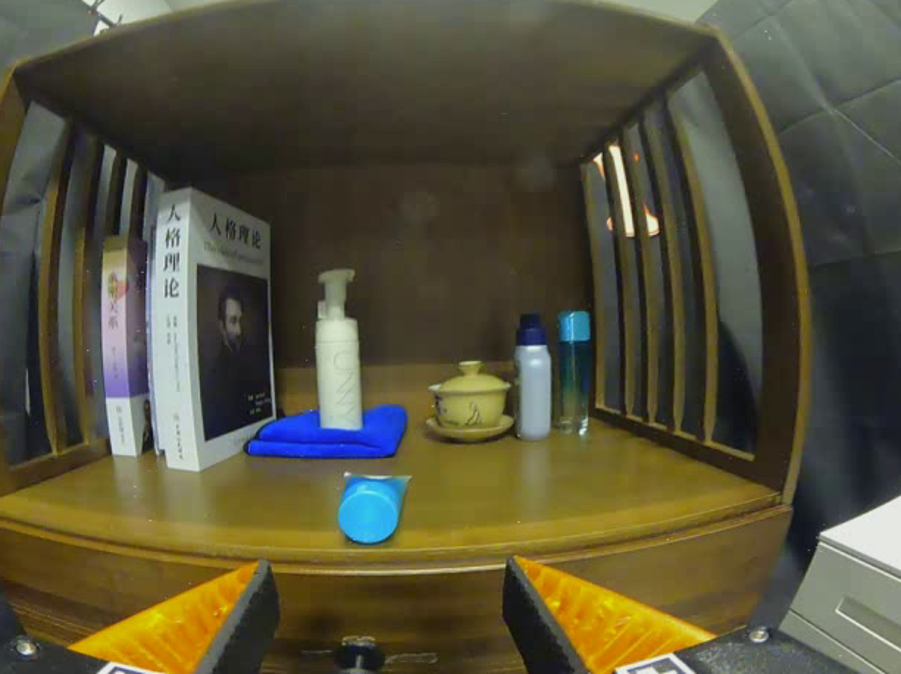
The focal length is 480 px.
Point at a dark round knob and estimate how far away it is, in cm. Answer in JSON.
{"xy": [357, 671], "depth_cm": 19.2}
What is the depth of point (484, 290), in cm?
57.4
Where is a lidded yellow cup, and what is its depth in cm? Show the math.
Location: (471, 401)
Edges: (432, 401), (507, 401)
Span in pixels = 507 - 432 = 75 px
Physical span ≈ 7.3 cm
Depth = focal length · physical span / span in pixels = 480 · 7.3 / 75 = 46.7 cm
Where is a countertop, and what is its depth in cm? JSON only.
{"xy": [546, 492], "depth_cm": 30.1}
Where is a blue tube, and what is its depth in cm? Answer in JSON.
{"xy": [371, 505], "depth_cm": 23.4}
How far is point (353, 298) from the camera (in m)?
0.580
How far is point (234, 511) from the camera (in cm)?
28.7
